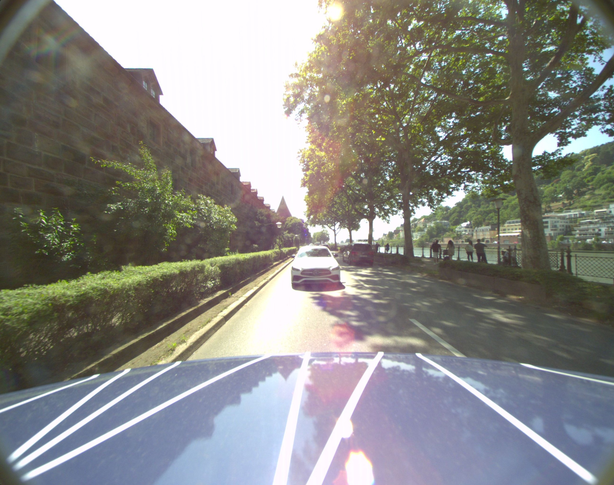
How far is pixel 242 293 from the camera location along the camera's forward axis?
6805 mm

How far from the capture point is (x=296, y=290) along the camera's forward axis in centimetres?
777

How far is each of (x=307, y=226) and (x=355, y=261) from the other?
61095 mm

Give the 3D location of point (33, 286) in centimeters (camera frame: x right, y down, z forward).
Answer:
(-782, 118, 613)

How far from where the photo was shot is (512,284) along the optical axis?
637 cm

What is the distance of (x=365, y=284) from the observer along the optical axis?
862cm

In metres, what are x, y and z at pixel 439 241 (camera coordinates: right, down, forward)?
(9.10, -0.24, 14.99)

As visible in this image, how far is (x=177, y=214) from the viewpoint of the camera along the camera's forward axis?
875 cm

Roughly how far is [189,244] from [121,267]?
3.45m

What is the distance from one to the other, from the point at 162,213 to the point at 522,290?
470 inches

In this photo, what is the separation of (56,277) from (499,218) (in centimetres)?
1729

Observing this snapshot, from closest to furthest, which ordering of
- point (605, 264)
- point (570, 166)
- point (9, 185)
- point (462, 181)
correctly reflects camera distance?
1. point (9, 185)
2. point (605, 264)
3. point (570, 166)
4. point (462, 181)

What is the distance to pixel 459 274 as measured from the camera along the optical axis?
8710 millimetres

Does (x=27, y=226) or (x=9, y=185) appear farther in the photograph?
(x=27, y=226)

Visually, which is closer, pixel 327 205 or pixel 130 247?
pixel 130 247

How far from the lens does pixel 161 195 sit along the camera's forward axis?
8.08 metres

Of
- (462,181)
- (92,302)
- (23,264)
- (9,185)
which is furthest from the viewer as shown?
(462,181)

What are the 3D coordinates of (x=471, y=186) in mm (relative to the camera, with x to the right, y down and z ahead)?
(15021, -5433, 19890)

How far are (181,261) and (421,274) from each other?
1422cm

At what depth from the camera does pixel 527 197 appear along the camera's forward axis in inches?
306

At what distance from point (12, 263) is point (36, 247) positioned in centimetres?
53

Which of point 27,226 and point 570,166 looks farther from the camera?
point 570,166

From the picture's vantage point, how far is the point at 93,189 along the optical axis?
7975 millimetres
